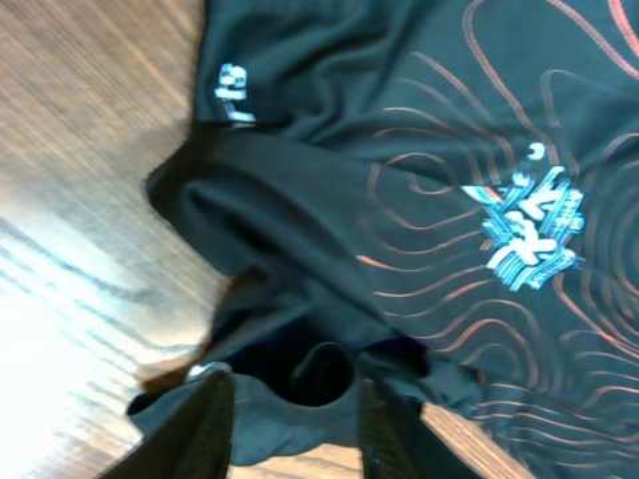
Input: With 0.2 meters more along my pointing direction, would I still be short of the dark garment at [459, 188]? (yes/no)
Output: no
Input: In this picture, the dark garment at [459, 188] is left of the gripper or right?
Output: Right, judging by the image.
